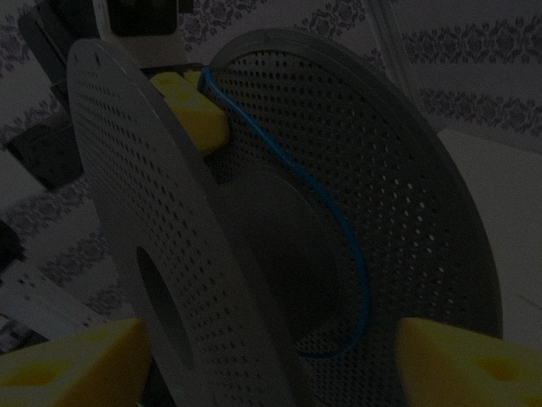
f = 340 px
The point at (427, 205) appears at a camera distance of 4.3 inches.
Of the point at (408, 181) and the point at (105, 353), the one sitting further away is the point at (408, 181).
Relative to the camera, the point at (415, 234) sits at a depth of 4.6 inches.
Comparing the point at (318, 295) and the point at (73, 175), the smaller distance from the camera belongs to the point at (318, 295).
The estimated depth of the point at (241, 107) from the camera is 6.4 inches.
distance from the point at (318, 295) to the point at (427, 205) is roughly 2.5 inches
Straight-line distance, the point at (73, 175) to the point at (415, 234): 12.0 inches.
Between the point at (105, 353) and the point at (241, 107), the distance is 4.8 inches.
